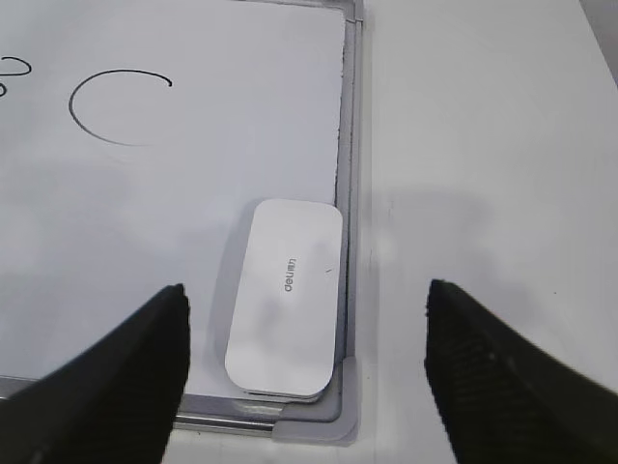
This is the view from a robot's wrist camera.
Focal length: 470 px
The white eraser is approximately 0.060m in width.
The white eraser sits 0.283m from the camera.
